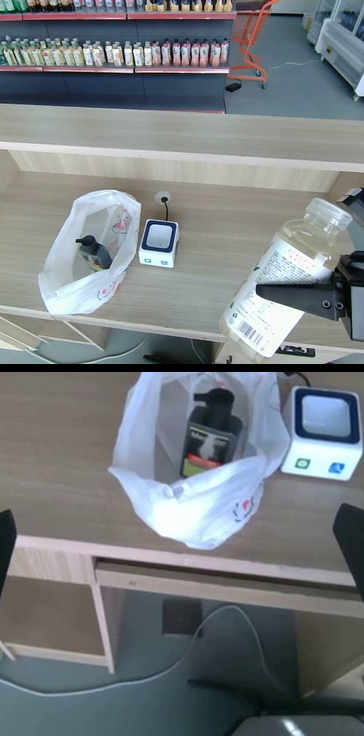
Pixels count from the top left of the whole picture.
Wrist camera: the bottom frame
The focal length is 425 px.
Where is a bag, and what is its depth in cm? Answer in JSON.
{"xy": [186, 505], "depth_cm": 43.3}
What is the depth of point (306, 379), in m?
0.664
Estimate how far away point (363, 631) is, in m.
0.806
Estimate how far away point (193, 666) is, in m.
1.142
